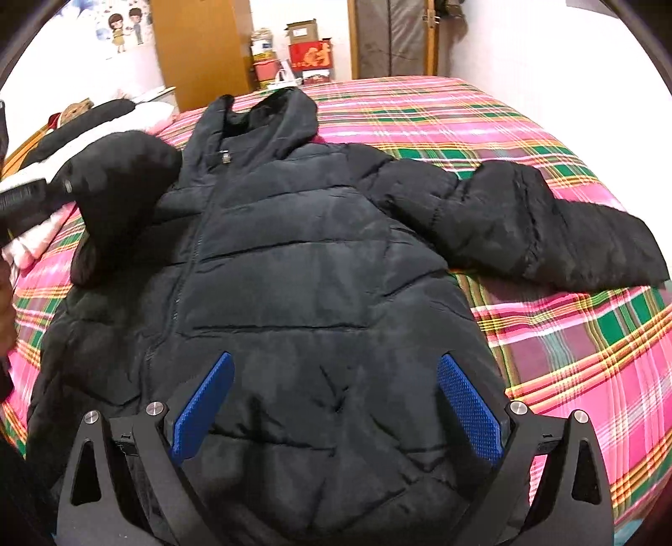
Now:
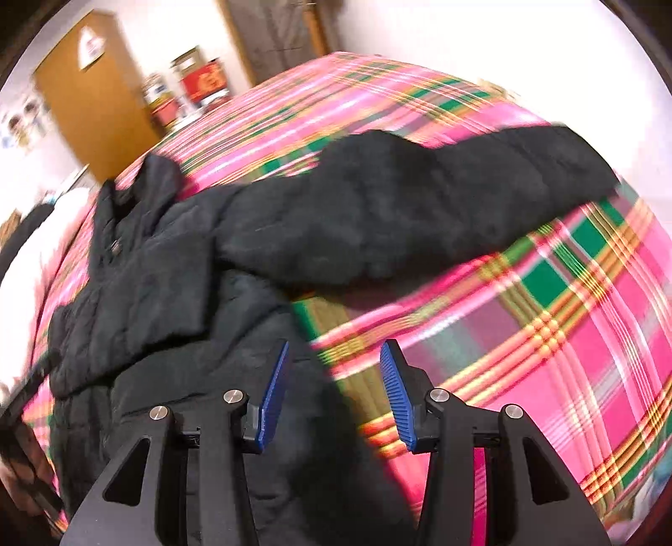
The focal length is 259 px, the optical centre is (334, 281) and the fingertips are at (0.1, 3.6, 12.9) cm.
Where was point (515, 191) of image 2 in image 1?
[608, 255]
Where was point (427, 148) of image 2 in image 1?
[553, 197]
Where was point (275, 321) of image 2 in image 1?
[443, 280]
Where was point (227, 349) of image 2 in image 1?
[397, 287]
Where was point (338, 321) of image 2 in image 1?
[485, 301]
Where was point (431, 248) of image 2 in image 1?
[555, 271]
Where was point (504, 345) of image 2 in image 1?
[586, 359]
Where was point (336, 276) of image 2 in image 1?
[500, 264]
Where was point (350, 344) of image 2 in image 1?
[493, 322]
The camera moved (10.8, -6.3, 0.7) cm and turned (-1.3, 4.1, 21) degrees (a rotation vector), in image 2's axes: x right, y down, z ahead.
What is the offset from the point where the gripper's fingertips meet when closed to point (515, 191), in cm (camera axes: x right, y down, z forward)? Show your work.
Same point in image 1: (608, 255)
Lens distortion: too large to triangulate
Depth by eye ≈ 17.8 cm
Right of the camera ≈ 16.2 cm
Down from the camera ≈ -8.0 cm
Offset = (right, down, depth) − fingertips = (16.2, -8.0, 17.8) − (0.1, 3.6, 12.9) = (16.1, -11.6, 4.9) cm
Between the fingers? no
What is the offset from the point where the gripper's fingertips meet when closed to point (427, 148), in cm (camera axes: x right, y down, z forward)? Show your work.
Same point in image 1: (553, 197)
Lens distortion: too large to triangulate
Depth by eye ≈ 22.8 cm
Right of the camera ≈ 9.6 cm
Down from the camera ≈ -13.6 cm
Offset = (right, down, depth) − fingertips = (9.6, -13.6, 22.8) − (0.1, 3.6, 12.9) = (9.5, -17.2, 9.9) cm
Between the fingers? no
